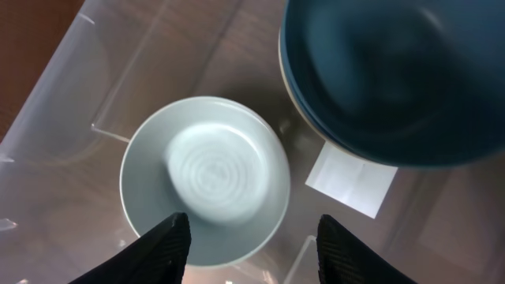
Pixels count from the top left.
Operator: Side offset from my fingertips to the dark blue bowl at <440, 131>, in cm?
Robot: Right: 14.6 centimeters.
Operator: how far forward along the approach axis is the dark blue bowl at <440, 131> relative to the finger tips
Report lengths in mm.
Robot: 110 millimeters.
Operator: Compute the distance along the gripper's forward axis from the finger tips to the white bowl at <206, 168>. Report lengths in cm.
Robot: 12.4 centimeters.
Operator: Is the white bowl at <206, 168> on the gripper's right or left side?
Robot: Left.
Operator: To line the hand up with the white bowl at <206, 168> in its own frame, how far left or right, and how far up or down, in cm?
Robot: Left: 4.0 centimeters; down: 4.5 centimeters.
